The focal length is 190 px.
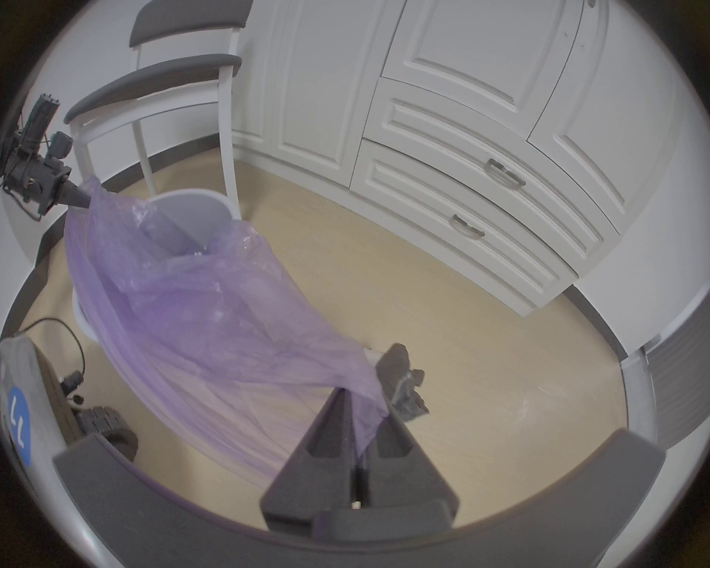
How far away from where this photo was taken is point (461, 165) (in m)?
0.408

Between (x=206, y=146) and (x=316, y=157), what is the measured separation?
0.854 metres

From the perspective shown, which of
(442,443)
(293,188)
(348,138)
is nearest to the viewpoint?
(442,443)

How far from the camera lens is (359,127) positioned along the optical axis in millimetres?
467

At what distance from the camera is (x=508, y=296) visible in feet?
1.848

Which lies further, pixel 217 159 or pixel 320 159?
pixel 217 159

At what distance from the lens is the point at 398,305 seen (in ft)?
1.575

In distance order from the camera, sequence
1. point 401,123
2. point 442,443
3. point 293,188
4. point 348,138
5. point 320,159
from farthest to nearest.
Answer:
1. point 293,188
2. point 320,159
3. point 348,138
4. point 401,123
5. point 442,443

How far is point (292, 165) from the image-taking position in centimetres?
67.4

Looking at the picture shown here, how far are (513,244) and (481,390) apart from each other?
41.4 centimetres

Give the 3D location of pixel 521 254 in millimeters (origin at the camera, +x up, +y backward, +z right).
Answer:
(88, -457, 499)

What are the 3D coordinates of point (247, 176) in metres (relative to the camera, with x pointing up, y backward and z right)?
(0.470, -0.705, -0.468)

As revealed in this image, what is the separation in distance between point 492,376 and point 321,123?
2.970ft

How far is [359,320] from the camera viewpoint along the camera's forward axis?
0.427 metres

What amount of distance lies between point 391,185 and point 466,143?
0.248m

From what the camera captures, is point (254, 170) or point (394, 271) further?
point (254, 170)

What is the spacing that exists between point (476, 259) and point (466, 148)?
13.15 inches

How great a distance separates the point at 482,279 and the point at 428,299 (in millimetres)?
248

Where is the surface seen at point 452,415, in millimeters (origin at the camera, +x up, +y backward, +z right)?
(-280, -332, 208)

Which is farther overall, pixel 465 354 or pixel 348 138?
pixel 348 138

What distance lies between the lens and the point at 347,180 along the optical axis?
0.607 meters

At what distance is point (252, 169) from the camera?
0.754 m

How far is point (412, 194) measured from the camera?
0.533 m
